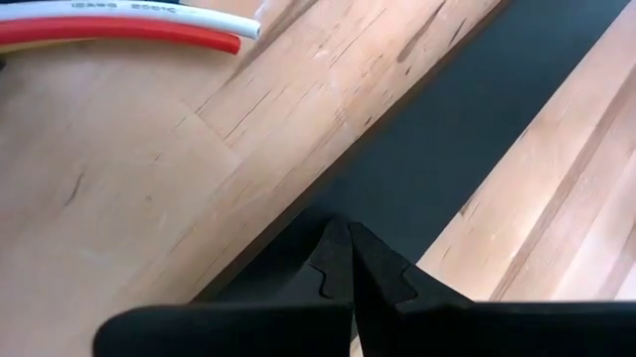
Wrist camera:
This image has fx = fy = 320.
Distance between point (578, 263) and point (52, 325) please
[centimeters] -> 24.2 cm or so.
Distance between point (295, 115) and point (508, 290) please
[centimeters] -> 13.7 cm or so.
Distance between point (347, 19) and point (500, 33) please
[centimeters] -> 6.8 cm or so.
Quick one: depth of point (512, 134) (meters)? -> It's 0.136 m away.
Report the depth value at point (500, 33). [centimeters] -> 13.1 cm.
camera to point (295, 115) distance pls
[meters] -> That's 0.106 m.
